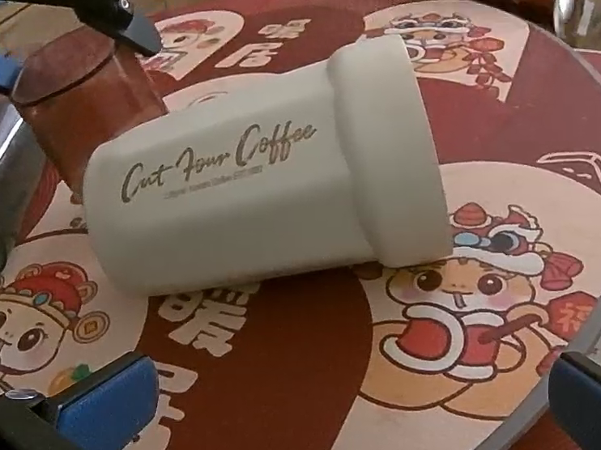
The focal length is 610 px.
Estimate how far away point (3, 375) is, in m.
0.23
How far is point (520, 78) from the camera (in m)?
0.37
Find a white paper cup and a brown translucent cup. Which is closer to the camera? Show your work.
White paper cup: at (311, 169), depth ≈ 20.0 cm
Brown translucent cup: at (82, 88), depth ≈ 23.6 cm
Comparison: 20.0 < 23.6
Closer: white paper cup
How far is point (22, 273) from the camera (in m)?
0.28
